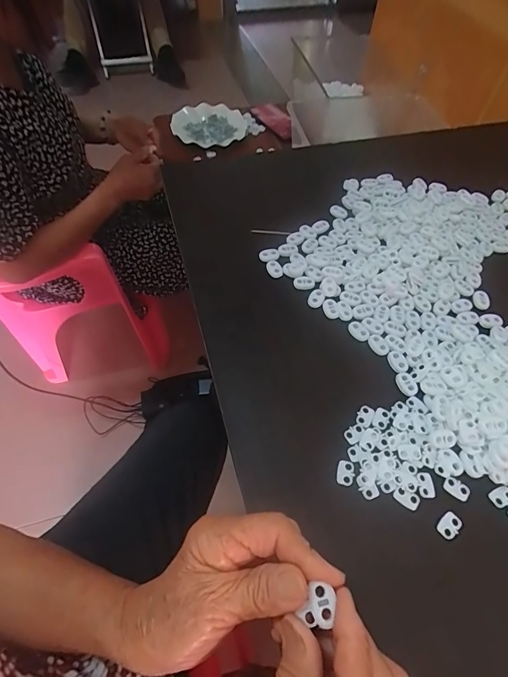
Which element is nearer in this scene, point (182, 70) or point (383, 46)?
point (383, 46)

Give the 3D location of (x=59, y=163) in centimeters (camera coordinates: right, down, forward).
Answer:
(-37.2, -33.5, 71.1)

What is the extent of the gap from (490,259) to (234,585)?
43.3 centimetres

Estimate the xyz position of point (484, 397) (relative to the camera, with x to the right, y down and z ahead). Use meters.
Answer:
(0.194, 0.050, 0.313)

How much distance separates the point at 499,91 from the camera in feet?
2.215

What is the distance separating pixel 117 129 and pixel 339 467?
838mm

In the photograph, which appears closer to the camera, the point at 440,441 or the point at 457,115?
the point at 440,441

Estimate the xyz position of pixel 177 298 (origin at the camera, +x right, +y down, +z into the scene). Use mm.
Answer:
(-203, -106, 989)

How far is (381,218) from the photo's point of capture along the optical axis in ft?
1.471

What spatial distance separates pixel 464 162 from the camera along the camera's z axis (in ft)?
1.947

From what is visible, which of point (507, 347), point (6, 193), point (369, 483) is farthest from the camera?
point (6, 193)

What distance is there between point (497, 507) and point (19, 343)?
45.50 inches

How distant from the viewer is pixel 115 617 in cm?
21.8

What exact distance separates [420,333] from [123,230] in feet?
2.474

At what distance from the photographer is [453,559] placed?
0.267m

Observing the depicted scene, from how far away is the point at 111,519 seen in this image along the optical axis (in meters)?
0.474

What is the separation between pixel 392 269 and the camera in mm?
400

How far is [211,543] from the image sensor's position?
209 millimetres

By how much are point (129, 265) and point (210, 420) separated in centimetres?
53.1

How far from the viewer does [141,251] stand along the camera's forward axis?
0.894m

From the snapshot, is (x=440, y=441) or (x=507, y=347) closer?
(x=440, y=441)

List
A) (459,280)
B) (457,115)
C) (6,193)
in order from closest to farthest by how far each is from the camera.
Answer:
(459,280)
(6,193)
(457,115)

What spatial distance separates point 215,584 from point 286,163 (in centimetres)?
54.0
